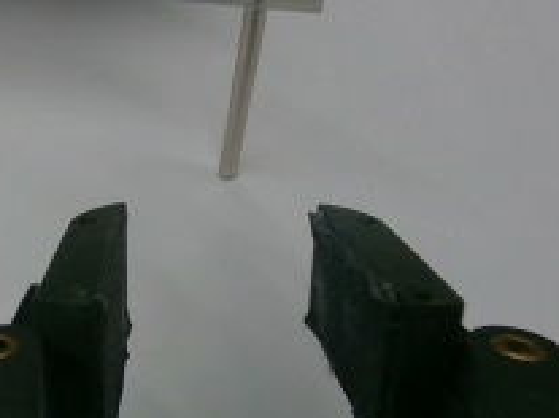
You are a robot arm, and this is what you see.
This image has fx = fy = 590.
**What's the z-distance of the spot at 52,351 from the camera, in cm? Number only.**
7.1

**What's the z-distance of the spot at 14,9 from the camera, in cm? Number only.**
22.8

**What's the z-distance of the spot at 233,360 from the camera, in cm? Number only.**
15.4

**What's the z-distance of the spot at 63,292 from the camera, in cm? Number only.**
7.1

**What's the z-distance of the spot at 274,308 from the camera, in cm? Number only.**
16.5

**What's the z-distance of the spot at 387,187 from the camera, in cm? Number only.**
19.8

